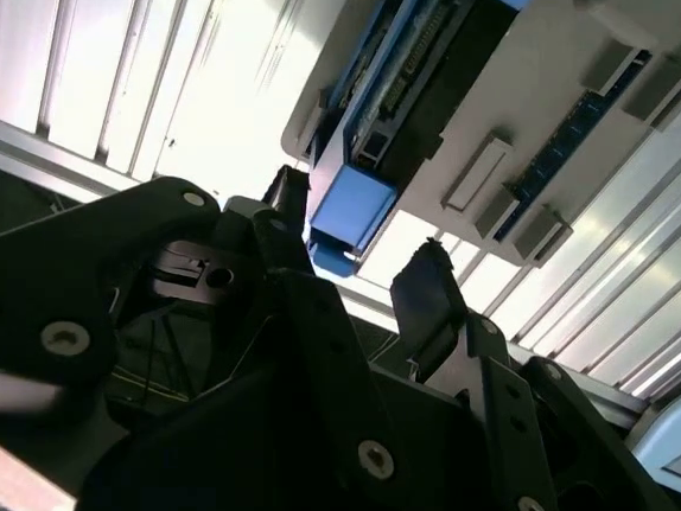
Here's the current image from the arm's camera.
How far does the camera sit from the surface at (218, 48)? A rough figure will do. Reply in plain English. The camera sees the surface at (218, 48) at a depth of 29 centimetres.
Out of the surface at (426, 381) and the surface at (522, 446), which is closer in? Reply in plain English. Weighing the surface at (426, 381) against the surface at (522, 446) for camera distance, the nearer is the surface at (522, 446).
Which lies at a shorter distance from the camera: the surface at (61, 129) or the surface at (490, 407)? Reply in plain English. Of the two, the surface at (61, 129) and the surface at (490, 407), the one nearest the camera is the surface at (490, 407).
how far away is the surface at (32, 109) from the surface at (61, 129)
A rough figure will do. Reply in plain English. Measured point to point, the surface at (61, 129) and the surface at (32, 109) are 2 centimetres apart.
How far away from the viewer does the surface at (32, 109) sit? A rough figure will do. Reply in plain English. The surface at (32, 109) sits 30 centimetres from the camera.
